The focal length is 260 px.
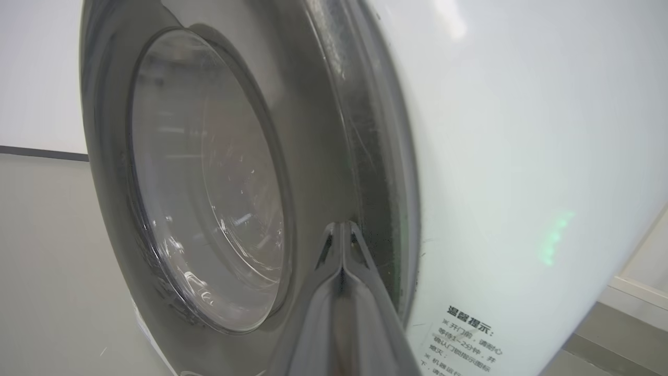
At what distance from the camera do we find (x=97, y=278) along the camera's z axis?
2.266 feet

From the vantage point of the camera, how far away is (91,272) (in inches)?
27.63

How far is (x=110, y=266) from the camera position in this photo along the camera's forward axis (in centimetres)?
73.1

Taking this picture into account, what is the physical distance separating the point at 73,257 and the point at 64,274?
65mm

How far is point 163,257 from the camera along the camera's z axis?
0.31 metres

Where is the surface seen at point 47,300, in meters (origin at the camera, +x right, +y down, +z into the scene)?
(-0.701, 0.283, 0.596)

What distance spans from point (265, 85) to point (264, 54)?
0.040 ft

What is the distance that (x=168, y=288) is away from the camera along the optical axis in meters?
0.31

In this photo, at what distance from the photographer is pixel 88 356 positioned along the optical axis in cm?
50.7

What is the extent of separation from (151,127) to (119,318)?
1.971ft

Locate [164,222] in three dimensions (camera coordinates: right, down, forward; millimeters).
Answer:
(-204, 45, 313)

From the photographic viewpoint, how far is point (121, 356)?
20.57 inches

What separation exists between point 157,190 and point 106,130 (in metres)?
0.08

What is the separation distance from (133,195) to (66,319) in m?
0.56

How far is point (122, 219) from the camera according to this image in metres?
0.31

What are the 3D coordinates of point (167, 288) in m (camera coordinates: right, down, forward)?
(-0.198, 0.125, 0.307)

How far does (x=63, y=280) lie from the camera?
658 mm

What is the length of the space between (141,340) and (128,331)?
1.82 inches
